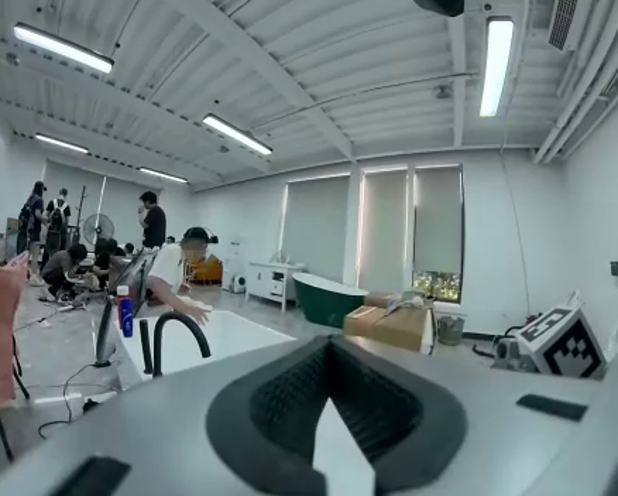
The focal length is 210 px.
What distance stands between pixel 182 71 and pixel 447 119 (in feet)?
10.918

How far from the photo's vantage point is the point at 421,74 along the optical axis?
5.211ft

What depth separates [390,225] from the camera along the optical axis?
3.296 metres

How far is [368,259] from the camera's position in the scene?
346.1 cm

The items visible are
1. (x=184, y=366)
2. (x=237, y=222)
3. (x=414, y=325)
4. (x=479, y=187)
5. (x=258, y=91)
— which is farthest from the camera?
(x=237, y=222)

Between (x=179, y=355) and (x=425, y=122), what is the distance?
3553 mm

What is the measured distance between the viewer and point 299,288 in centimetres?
312.6

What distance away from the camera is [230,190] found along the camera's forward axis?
5.239m

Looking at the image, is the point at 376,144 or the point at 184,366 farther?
the point at 376,144

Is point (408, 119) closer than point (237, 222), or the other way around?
point (408, 119)

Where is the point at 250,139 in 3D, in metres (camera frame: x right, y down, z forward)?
(-0.862, -1.551, 2.811)

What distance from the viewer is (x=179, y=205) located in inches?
219.04

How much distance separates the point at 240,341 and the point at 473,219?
10.601 feet

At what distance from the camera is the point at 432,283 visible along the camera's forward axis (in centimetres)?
294.0

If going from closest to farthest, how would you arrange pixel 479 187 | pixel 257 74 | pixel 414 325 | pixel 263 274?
pixel 414 325 → pixel 257 74 → pixel 479 187 → pixel 263 274

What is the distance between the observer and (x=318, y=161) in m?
3.747

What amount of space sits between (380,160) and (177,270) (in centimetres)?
339.3

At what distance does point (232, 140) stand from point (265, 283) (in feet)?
8.701

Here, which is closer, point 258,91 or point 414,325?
point 414,325

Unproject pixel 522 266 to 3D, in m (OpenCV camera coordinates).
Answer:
(2.892, 0.298, 2.108)

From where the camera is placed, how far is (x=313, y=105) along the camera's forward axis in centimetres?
214.6

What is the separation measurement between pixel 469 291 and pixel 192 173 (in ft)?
19.872

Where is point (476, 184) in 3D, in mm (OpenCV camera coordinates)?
(2457, -920, 2524)
